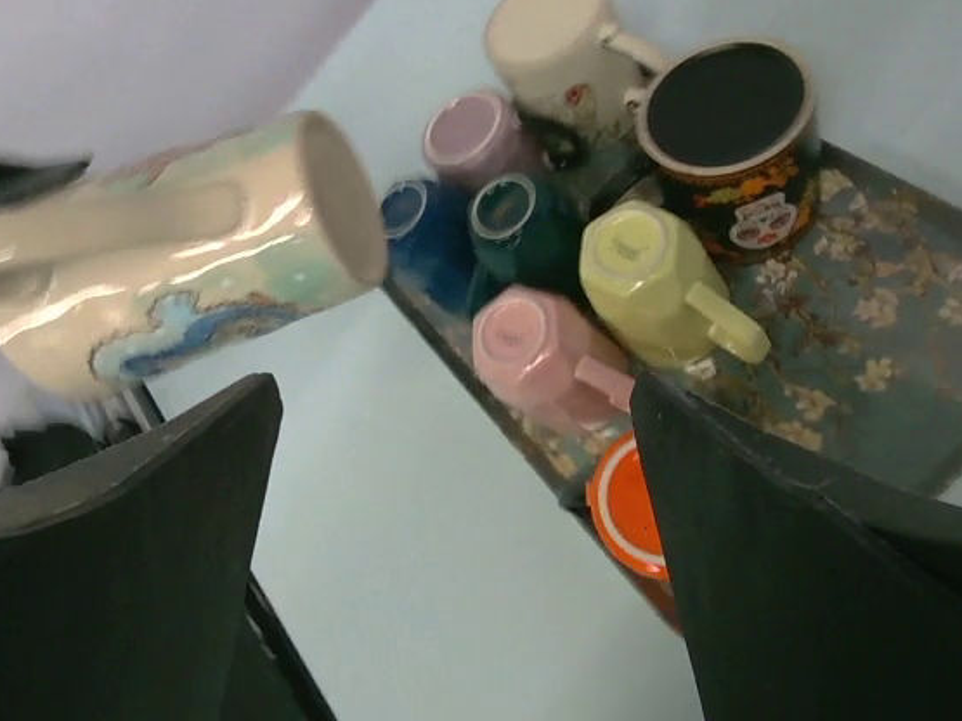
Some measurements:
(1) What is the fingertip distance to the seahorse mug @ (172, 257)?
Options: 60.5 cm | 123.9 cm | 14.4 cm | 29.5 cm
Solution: 14.4 cm
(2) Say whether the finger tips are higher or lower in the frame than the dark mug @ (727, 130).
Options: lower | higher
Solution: lower
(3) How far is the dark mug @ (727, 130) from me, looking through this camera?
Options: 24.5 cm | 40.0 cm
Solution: 40.0 cm
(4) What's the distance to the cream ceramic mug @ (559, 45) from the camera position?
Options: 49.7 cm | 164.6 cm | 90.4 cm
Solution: 49.7 cm
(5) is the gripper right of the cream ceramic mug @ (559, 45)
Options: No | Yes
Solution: No
